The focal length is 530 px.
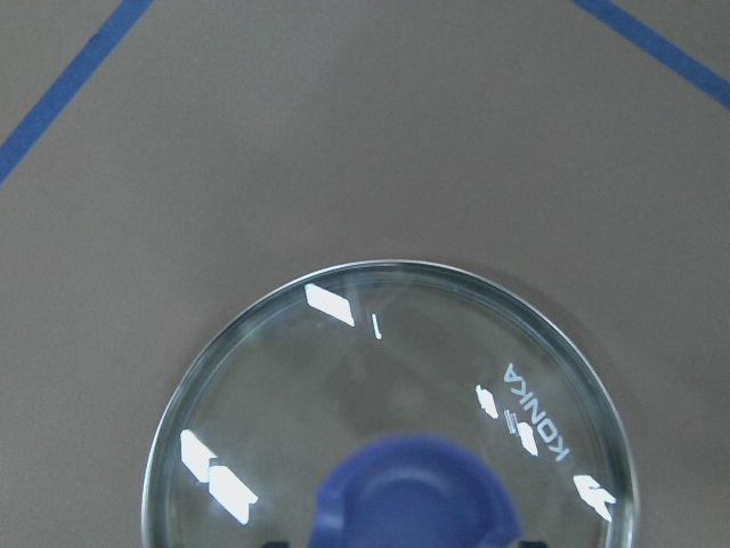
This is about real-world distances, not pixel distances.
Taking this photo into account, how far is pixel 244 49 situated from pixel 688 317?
0.699ft

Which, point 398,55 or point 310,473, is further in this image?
point 398,55

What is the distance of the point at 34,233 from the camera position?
0.686 ft

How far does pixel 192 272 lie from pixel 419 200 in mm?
95

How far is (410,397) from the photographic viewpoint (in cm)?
20.4

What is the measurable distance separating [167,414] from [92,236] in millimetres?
76

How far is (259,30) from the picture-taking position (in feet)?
0.724

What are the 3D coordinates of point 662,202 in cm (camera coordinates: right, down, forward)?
(12.3, -3.1, 22.0)

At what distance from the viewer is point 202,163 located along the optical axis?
214 millimetres

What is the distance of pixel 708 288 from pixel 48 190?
0.270 m

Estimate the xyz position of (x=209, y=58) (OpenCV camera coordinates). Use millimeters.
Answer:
(-64, -90, 219)

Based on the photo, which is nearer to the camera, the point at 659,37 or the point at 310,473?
the point at 310,473

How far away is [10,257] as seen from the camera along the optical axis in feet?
0.682

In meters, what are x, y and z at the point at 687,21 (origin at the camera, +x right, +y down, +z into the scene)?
(0.141, -0.112, 0.230)

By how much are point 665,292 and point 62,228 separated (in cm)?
24.4

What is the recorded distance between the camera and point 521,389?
0.674ft

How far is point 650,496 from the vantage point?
0.681 ft

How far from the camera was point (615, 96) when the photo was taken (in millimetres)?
224

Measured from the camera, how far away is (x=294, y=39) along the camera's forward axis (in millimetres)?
221

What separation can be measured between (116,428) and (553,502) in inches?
6.67
